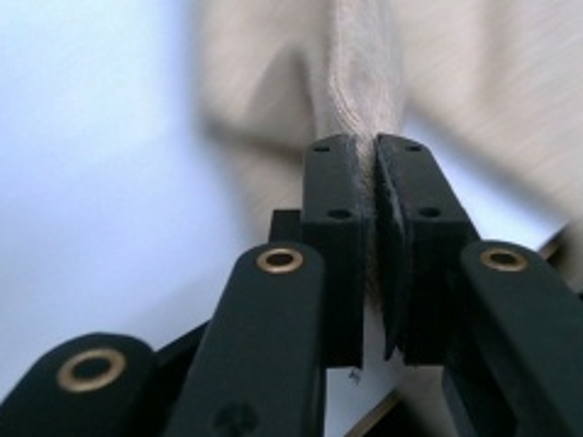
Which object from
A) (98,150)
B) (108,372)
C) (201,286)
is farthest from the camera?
(98,150)

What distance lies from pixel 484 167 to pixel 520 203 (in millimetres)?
17

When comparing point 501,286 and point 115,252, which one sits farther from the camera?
point 115,252

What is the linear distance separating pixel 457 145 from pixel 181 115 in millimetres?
93

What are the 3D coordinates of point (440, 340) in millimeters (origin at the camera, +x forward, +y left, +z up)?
(88, -25, -21)

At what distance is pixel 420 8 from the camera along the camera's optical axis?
207 mm

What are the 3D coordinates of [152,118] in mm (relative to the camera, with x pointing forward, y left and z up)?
(178, 45, 33)

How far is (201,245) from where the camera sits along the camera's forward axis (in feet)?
0.506

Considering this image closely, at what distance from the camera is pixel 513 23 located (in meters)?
0.202

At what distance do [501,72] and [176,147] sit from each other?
0.118 metres

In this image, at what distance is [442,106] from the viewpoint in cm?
17.9

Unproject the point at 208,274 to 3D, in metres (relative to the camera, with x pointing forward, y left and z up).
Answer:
(0.150, 0.023, -0.016)

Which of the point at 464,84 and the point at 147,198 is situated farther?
the point at 464,84

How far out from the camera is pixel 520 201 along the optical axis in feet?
0.543

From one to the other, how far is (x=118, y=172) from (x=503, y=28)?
0.153 meters

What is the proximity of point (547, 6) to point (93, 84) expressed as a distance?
18.1 cm

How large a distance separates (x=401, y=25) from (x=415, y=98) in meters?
0.037

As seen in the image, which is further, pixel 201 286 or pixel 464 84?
pixel 464 84

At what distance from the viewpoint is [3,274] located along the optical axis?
146mm

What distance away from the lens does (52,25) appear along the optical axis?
0.651 ft

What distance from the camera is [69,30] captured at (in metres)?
0.198

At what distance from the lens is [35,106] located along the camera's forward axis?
178 millimetres

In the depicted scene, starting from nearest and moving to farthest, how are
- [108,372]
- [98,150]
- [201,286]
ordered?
1. [108,372]
2. [201,286]
3. [98,150]
